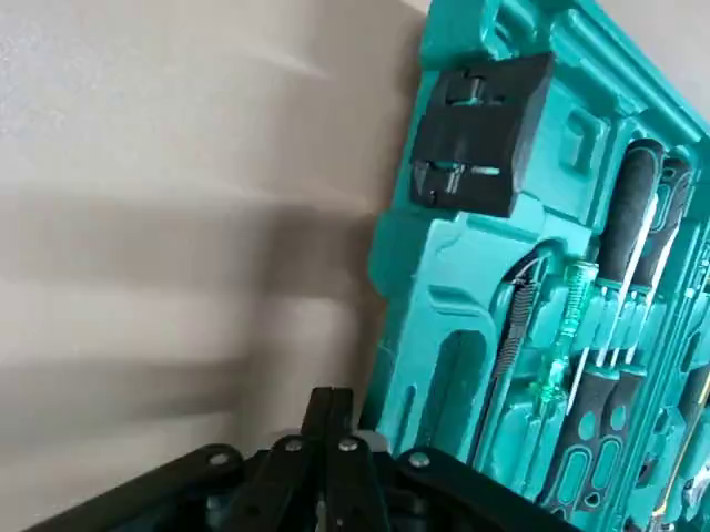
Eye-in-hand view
Query: which one is more distant the dark latch at [483, 133] or the point at [602, 468]
Reply in plain English.
Result: The more distant is the point at [602, 468].
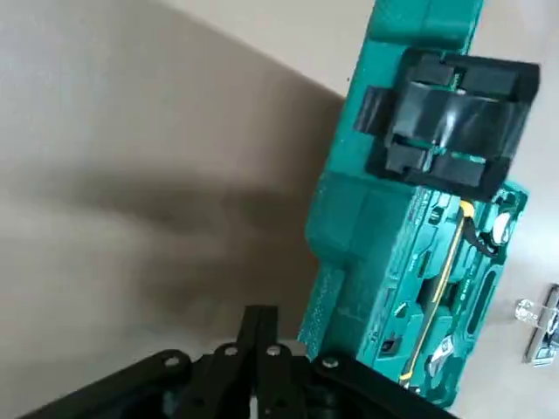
Query: which one is more distant the dark latch at [373, 110] or the point at [341, 105]
Reply in plain English.
Result: The more distant is the point at [341, 105].
